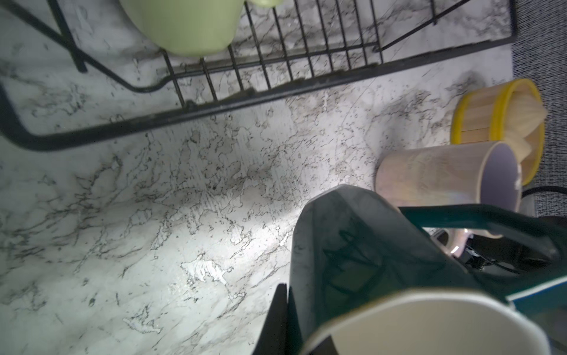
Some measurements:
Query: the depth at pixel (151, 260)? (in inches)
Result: 6.7in.
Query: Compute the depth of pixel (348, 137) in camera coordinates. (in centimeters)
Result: 25.0cm.
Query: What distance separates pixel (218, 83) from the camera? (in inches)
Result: 7.2in.
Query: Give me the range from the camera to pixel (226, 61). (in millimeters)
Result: 183mm.
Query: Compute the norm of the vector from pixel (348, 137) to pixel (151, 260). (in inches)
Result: 9.4in.
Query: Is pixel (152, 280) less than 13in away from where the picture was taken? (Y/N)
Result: Y.
